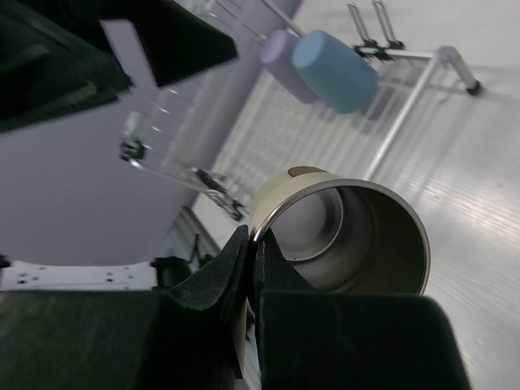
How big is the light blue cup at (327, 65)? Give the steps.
Real size ≈ 12.5 cm
Edge pixels: (300, 41), (369, 103)
Apparent size = √((369 − 300)² + (103 − 41)²) = 93 px
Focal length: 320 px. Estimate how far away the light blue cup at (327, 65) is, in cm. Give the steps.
Depth = focal length × real size / apparent size = 320 × 12.5 / 93 = 43.0 cm
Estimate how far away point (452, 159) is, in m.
0.38
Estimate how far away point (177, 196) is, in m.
0.80
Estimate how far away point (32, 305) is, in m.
0.03
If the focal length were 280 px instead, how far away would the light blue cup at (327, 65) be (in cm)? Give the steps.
Depth = focal length × real size / apparent size = 280 × 12.5 / 93 = 37.6 cm
